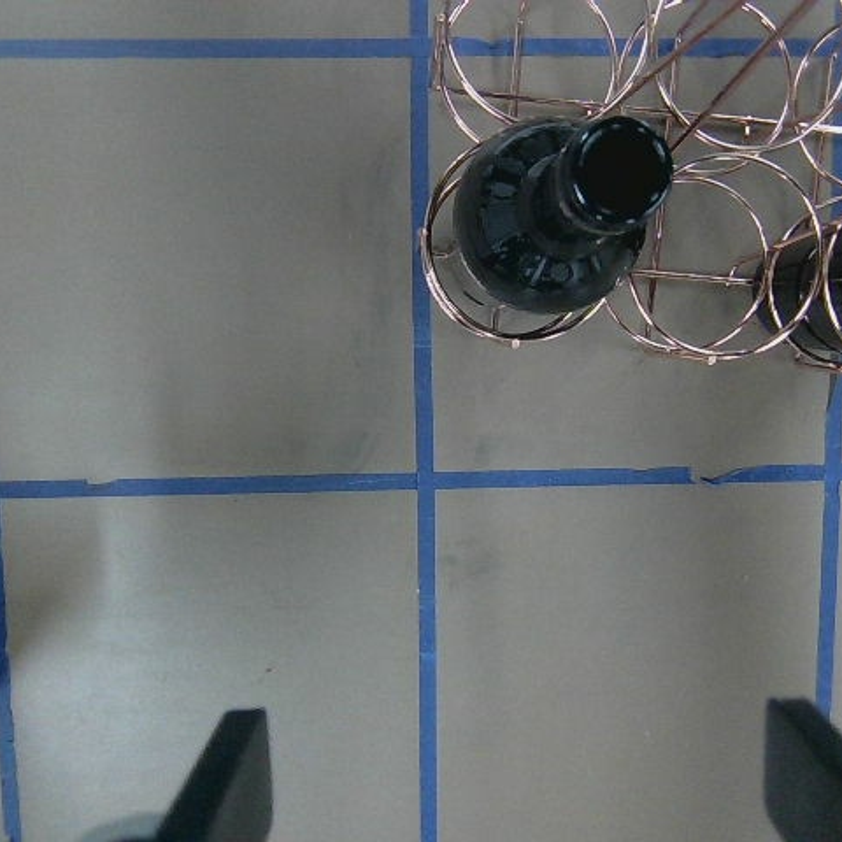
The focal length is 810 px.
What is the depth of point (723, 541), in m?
0.473
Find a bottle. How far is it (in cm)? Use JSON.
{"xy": [558, 197], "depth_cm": 21.5}
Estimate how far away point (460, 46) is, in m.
0.438
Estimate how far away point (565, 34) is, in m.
0.439
